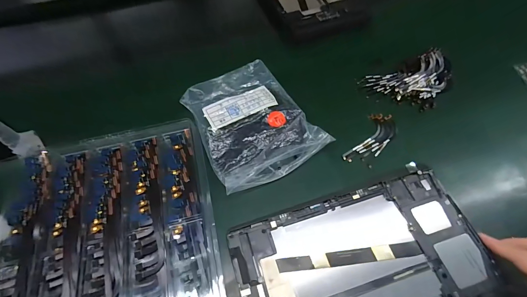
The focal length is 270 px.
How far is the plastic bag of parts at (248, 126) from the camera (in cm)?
36.5
